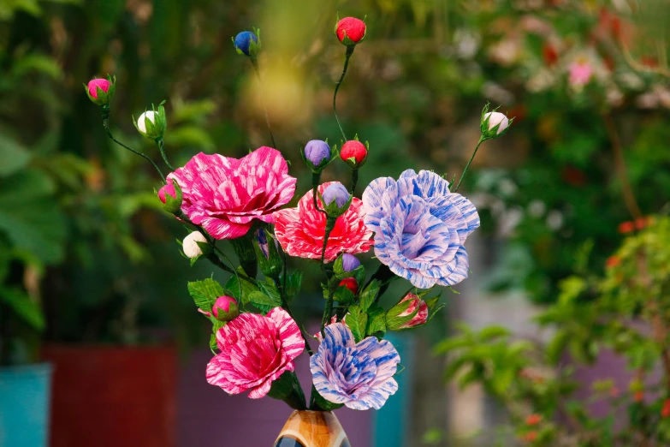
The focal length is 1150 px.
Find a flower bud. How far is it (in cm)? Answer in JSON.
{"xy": [406, 313], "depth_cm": 101.4}
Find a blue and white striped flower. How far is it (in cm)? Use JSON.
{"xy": [420, 227], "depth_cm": 101.2}
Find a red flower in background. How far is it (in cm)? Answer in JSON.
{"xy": [312, 229], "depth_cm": 101.9}
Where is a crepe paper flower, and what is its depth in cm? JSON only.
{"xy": [234, 191], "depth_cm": 99.5}
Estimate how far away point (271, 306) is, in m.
1.038
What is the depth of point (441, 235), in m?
1.005
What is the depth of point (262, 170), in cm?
101.2
